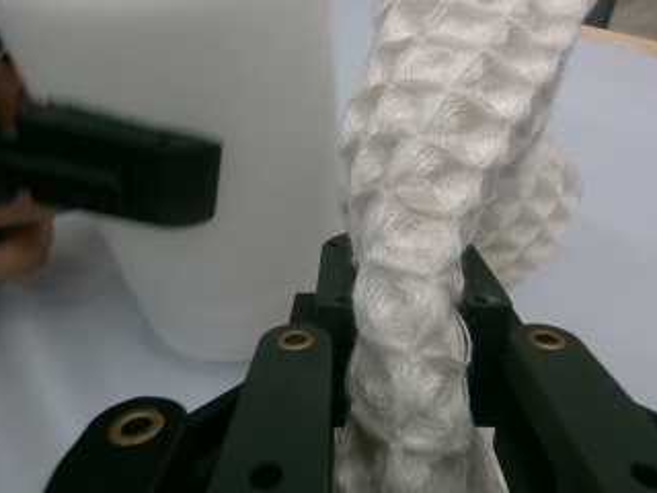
Which sits in front relative to the camera, pixel (245,418) or pixel (226,64)? -> pixel (245,418)
depth of pixel (120,138)
I need it in inches. -> 4.4 inches
Pick the nearer of pixel (623,323) and pixel (212,89). -> pixel (212,89)
